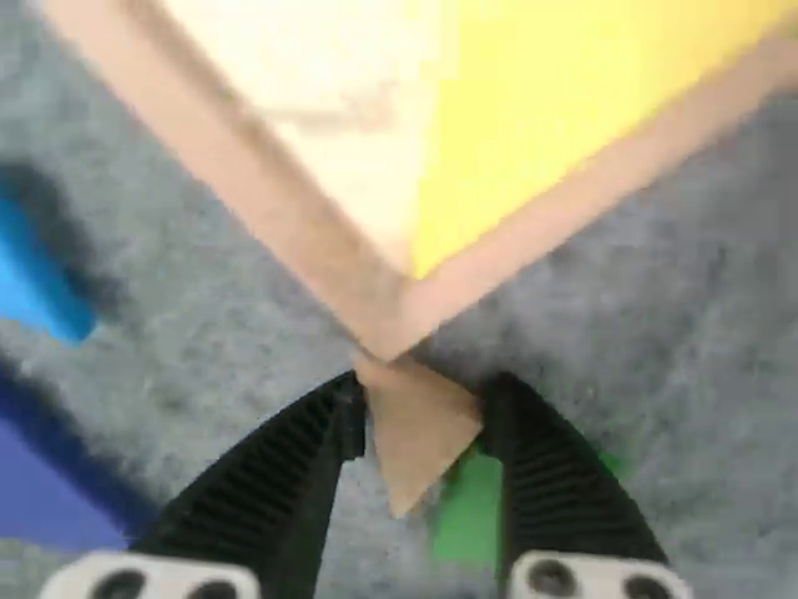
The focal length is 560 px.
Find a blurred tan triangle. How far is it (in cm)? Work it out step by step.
Pixel: (418, 426)
Endpoints: (372, 435), (479, 410)
Size in the image = √((479 − 372)² + (435 − 410)²) = 110 px
True size ≈ 2.4 cm
Distance from the camera = focal length × true size ÷ size in the image = 560 × 2.4 ÷ 110 = 12.2 cm
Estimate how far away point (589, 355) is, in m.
0.120
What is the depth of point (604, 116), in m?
0.095
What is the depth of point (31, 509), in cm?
13.3
